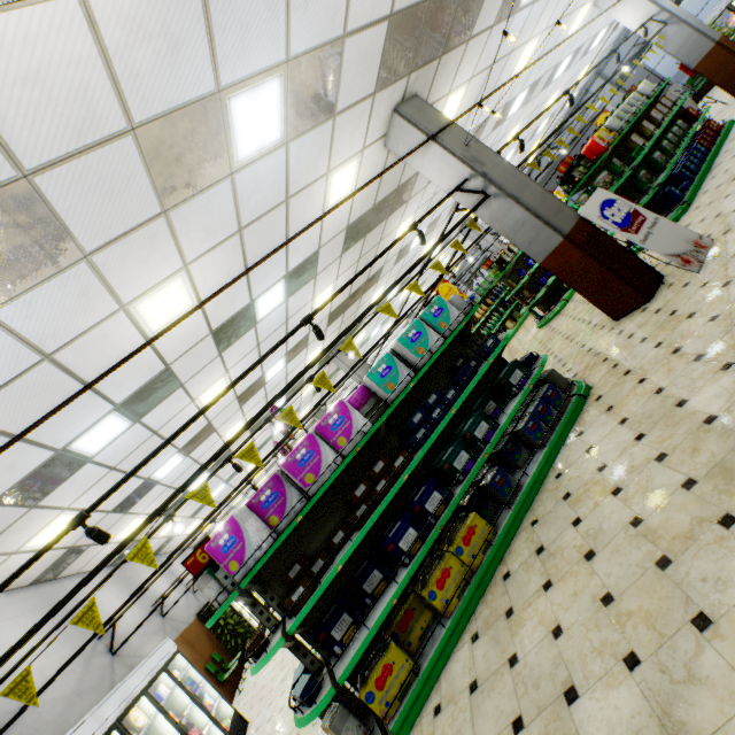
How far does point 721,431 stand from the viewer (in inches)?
105

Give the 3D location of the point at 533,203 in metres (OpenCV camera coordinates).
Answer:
(2.59, -2.56, 5.74)

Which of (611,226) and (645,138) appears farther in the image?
(645,138)

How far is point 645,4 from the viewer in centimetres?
1020

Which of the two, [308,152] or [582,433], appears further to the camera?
[308,152]

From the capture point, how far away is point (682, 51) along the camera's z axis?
408 inches

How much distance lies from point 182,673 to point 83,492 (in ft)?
13.5

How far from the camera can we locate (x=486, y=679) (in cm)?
287

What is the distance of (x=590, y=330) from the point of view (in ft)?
22.4

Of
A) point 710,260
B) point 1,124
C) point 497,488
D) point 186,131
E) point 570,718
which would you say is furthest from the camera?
point 710,260

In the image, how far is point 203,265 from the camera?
4891 millimetres

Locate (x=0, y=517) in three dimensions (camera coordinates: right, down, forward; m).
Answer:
(-5.07, 2.07, 5.07)

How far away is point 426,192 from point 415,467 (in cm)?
864

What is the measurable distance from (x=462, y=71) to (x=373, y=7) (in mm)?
3709

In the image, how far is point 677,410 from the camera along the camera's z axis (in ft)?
10.6

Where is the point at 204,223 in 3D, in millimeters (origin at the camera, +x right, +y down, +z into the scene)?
(-1938, -1719, 4383)

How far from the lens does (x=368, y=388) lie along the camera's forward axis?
16.6 feet

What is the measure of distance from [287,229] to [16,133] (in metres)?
3.68

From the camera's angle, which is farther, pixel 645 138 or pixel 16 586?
pixel 645 138

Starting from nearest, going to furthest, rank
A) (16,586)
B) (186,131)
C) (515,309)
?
(186,131)
(16,586)
(515,309)

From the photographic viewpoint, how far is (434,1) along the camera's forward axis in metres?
4.98

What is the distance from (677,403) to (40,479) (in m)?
7.76

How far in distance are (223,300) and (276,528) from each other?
144 inches
